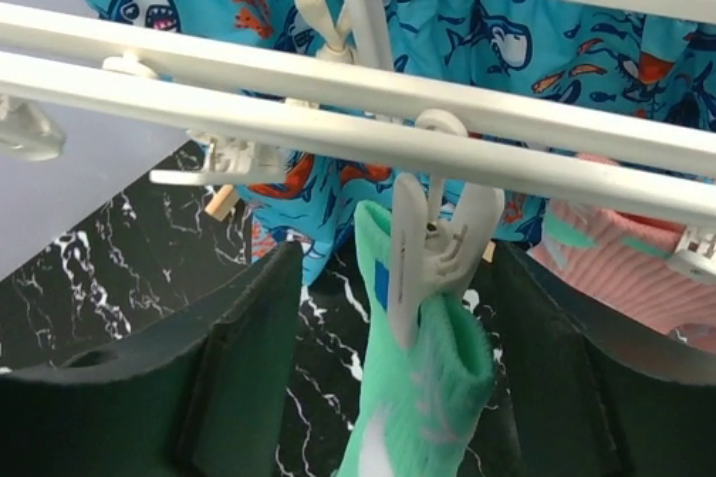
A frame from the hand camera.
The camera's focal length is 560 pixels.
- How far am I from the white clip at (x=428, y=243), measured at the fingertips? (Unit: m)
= 0.02
